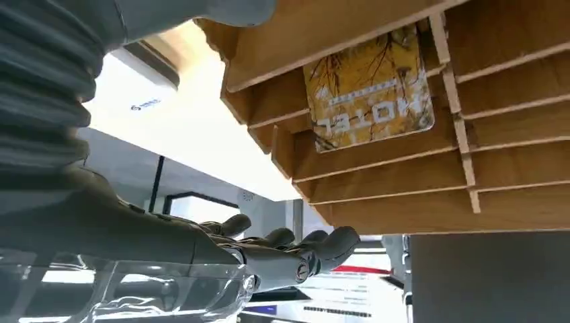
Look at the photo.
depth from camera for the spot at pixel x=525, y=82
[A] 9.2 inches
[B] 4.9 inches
[B]
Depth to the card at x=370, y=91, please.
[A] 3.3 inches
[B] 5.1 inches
[B]
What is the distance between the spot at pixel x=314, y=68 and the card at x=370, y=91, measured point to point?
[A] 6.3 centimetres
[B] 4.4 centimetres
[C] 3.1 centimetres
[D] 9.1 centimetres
[C]
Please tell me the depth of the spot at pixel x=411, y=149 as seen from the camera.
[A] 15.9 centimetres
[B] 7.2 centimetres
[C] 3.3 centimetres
[A]
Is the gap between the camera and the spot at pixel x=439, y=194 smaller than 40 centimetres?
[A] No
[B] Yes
[B]
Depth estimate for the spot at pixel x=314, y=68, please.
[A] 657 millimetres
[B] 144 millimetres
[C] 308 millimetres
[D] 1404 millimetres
[B]
